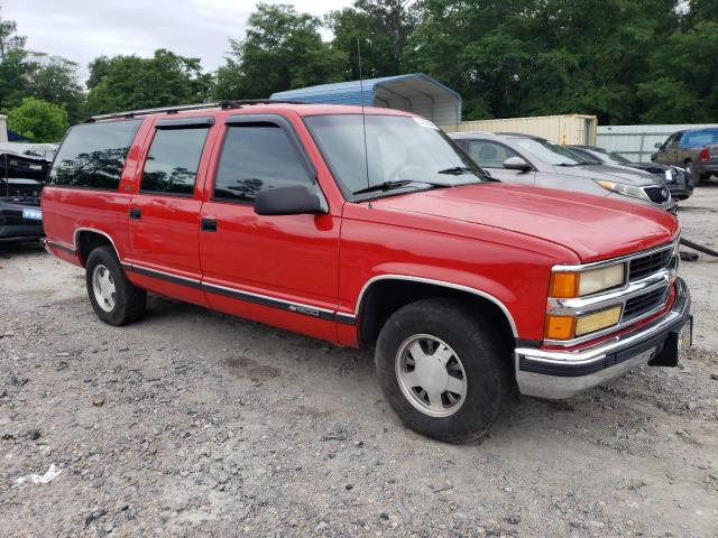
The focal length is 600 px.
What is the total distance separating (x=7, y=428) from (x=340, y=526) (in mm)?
2247

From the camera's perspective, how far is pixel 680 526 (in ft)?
8.47

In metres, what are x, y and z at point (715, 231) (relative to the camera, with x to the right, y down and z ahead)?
(5.88, -0.62, 9.89)

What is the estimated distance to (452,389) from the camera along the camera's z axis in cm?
317

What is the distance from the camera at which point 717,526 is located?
2574 millimetres

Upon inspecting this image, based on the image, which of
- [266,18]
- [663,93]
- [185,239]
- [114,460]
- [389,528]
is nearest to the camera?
[389,528]

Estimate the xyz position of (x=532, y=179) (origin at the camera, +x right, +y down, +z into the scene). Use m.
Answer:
(2.29, -1.18, 7.91)

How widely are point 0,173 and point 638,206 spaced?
29.3 ft

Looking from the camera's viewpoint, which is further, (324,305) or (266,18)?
(266,18)

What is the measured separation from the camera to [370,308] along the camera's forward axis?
3467mm

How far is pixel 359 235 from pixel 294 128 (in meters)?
0.91

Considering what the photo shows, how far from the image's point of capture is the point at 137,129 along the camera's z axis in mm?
4977

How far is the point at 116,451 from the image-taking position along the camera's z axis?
3318 mm

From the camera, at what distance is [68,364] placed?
4.59 meters

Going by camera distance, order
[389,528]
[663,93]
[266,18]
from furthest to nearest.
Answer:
[266,18]
[663,93]
[389,528]

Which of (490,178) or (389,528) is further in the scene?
(490,178)

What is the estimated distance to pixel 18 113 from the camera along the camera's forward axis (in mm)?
38031

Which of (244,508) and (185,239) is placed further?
(185,239)

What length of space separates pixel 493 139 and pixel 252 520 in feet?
22.4

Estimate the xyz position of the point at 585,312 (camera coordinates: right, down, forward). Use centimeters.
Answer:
(103, 20, 274)

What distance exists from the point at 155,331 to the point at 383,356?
277 centimetres

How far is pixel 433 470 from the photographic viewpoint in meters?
3.05

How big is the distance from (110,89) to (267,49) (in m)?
19.2
